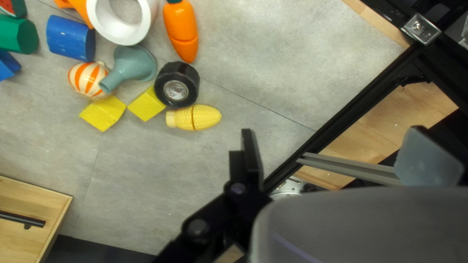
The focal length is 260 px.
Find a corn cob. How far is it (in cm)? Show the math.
Position in the image: (193, 117)
Endpoints: (166, 117), (221, 117)
Apparent span = 221 - 166 = 55 px
Real span ≈ 7.9 cm
Distance = focal length × real span / apparent span = 260 × 7.9 / 55 = 37.3 cm
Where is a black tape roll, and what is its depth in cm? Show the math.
Position in the image: (176, 84)
Endpoints: (156, 79), (198, 90)
Apparent span = √((198 - 156)² + (90 - 79)²) = 43 px
Real span ≈ 5.4 cm
Distance = focal length × real span / apparent span = 260 × 5.4 / 43 = 32.7 cm
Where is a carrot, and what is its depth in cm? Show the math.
Position in the image: (181, 29)
Endpoints: (167, 34), (197, 28)
Apparent span = √((197 - 167)² + (34 - 28)²) = 31 px
Real span ≈ 3.3 cm
Distance = focal length × real span / apparent span = 260 × 3.3 / 31 = 27.7 cm
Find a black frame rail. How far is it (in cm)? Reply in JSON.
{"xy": [351, 109], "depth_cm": 36.8}
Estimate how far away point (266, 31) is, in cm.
31.0
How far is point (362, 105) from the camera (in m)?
0.36
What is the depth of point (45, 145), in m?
0.45
